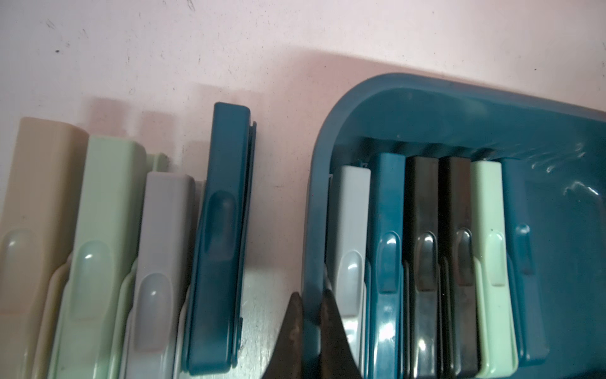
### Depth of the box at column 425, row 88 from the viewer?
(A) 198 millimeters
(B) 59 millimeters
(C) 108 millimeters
(C)

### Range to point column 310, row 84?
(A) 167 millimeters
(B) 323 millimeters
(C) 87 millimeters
(A)

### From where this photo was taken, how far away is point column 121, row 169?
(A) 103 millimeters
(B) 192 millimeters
(A)

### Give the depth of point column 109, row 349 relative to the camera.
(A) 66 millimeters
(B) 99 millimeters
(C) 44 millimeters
(B)

